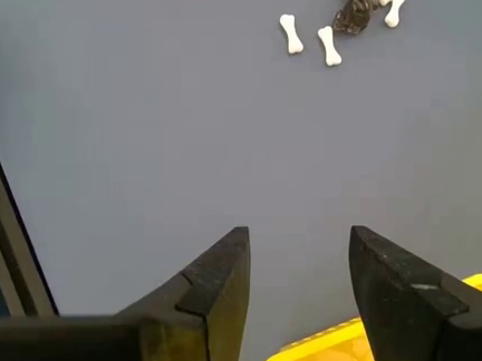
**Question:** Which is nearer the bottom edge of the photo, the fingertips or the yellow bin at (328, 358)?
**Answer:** The yellow bin at (328, 358) is closer to the bottom edge than the fingertips.

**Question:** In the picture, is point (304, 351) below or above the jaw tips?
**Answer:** Point (304, 351) appears below the jaw tips in the picture.

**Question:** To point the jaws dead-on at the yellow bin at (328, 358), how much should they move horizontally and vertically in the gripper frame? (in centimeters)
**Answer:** To center the yellow bin at (328, 358) on the tool axis, the gripper moves 2.2 cm to the right and 10.6 cm down.

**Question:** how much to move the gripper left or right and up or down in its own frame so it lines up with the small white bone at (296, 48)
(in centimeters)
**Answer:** Go 0.6 cm to the right and 5.5 cm up.

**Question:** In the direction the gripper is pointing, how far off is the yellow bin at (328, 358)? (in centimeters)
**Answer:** About 5.9 cm.

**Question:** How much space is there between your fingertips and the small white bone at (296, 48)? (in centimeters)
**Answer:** Roughly 15.5 cm.

